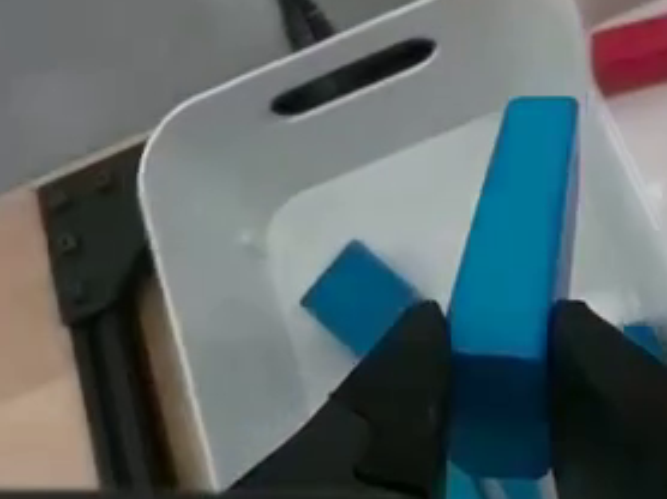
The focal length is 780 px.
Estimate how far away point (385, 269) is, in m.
0.26
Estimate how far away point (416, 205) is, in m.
0.30
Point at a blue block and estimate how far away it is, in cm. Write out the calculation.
Location: (514, 272)
Opposite edges: (457, 280), (564, 292)
Span in the image = √((564 − 457)² + (292 − 280)²) = 108 px
Physical span ≈ 1.5 cm
Depth = focal length × physical span / span in the image = 780 × 1.5 / 108 = 10.8 cm
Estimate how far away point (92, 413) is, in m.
0.28
